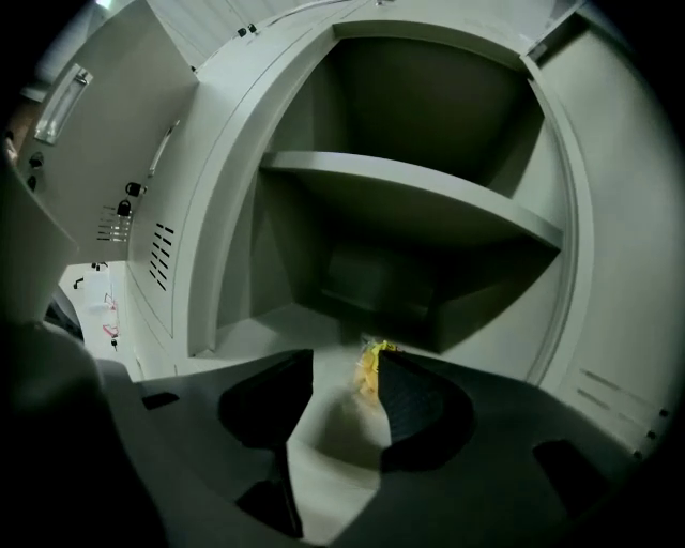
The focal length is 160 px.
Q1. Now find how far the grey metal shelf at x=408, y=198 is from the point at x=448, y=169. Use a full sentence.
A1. The actual distance between the point at x=448, y=169 and the grey metal shelf at x=408, y=198 is close to 34.8 cm.

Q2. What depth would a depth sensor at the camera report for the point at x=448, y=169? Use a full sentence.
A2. Measured from the camera, the point at x=448, y=169 is 33.4 cm away.

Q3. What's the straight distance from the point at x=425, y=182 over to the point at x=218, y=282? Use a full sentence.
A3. distance from the point at x=425, y=182 to the point at x=218, y=282 is roughly 18.3 cm

